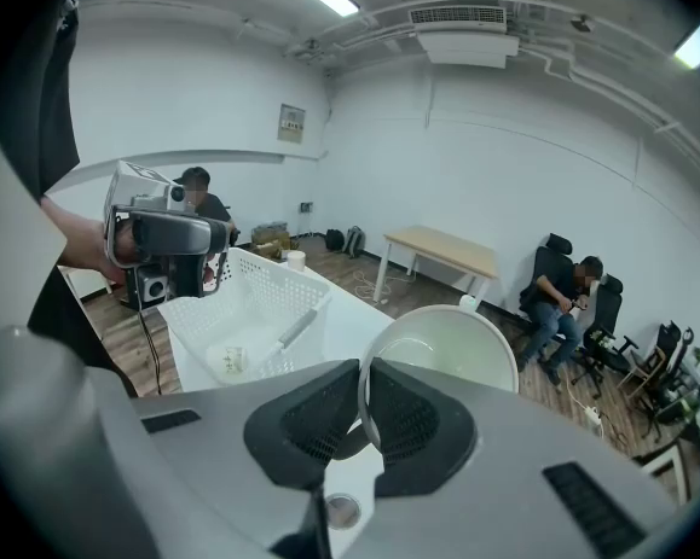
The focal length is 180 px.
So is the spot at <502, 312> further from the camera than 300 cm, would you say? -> no
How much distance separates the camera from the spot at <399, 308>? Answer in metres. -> 1.920 m
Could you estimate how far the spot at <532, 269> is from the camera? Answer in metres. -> 1.568 m
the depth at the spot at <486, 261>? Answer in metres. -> 1.397 m
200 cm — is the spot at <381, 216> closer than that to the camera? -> no
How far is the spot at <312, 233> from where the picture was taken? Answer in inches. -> 142.6 in
